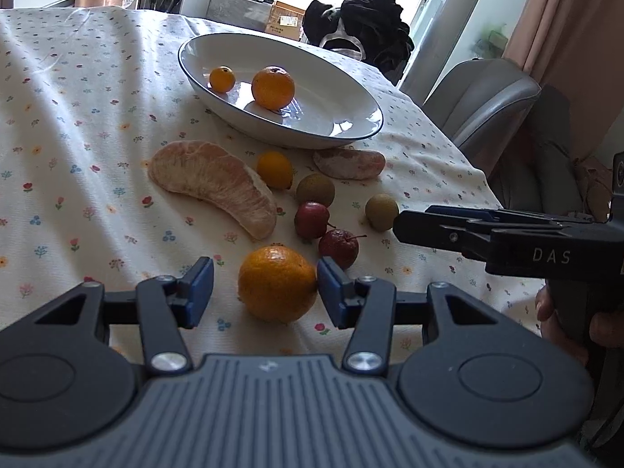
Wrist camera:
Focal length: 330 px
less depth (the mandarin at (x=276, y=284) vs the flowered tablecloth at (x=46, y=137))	mandarin
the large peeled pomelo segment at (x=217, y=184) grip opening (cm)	3.5
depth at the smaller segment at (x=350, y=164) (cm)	26.6
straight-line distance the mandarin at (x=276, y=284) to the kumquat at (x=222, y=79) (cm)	21.6
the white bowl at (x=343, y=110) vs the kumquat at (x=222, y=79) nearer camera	kumquat
